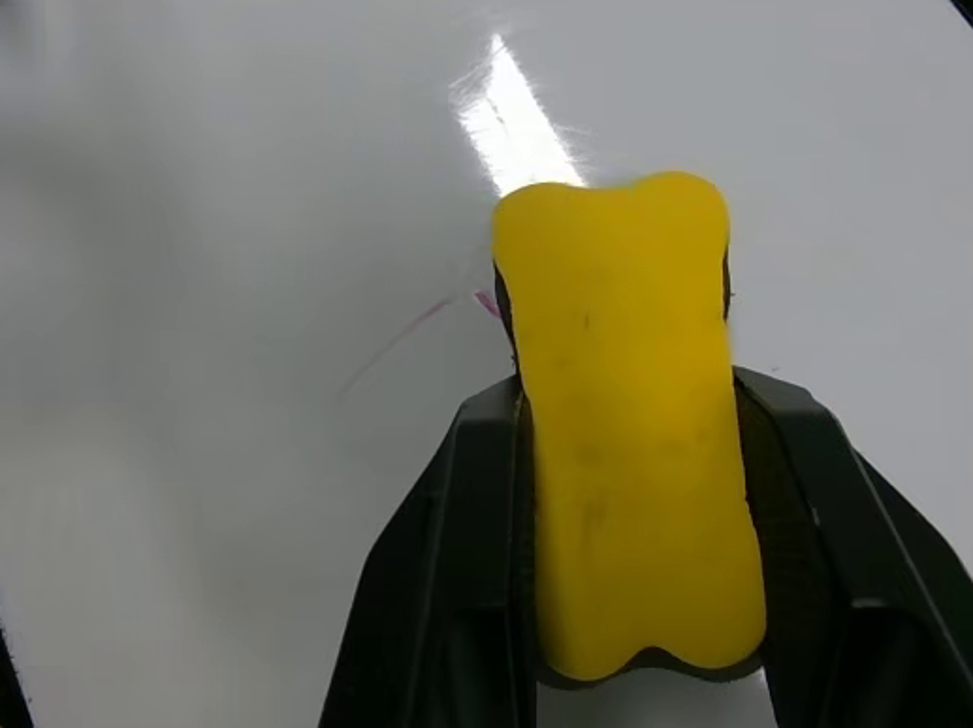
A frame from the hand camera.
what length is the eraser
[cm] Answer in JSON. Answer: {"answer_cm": 5.8}
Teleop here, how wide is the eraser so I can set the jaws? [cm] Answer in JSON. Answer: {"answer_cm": 2.4}
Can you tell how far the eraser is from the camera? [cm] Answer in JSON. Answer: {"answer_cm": 8.4}
